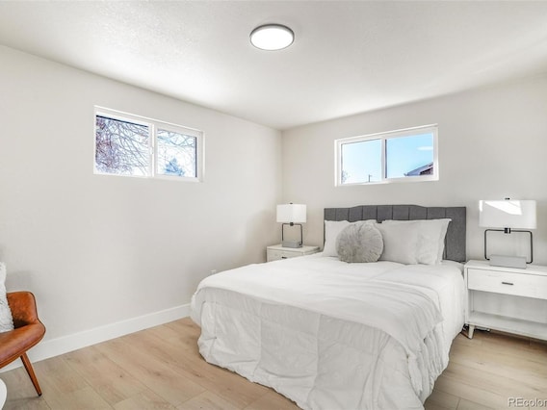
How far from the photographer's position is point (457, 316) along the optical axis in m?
2.74

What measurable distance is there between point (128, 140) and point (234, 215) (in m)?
1.63

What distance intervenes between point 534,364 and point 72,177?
4082 millimetres

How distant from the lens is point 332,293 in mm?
2124

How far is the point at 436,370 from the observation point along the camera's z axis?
1969mm

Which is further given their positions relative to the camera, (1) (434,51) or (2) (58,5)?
(1) (434,51)

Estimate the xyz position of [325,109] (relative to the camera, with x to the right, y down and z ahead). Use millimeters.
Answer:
(657, -1208, 3987)

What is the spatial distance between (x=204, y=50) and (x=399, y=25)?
1.44m

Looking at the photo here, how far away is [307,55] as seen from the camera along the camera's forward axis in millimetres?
2596

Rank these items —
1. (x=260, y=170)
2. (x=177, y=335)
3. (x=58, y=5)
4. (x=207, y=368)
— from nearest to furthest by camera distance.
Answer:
(x=58, y=5), (x=207, y=368), (x=177, y=335), (x=260, y=170)

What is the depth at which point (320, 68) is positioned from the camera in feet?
9.34

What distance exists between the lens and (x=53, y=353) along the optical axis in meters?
2.55

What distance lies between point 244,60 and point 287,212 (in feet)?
7.18

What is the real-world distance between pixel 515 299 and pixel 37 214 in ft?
14.6

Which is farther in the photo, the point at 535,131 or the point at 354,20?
the point at 535,131

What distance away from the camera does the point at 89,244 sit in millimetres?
2823

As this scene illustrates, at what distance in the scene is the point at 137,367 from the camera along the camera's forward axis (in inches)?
94.8

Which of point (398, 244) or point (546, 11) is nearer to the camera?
point (546, 11)

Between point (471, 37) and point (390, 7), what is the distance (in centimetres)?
80

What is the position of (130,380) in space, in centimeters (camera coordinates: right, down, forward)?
(-102, 126, 221)

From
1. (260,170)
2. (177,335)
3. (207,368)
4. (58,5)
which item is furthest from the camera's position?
(260,170)

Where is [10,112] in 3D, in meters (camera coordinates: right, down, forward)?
(-2.08, -0.73, 2.40)

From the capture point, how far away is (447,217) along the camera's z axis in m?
3.43
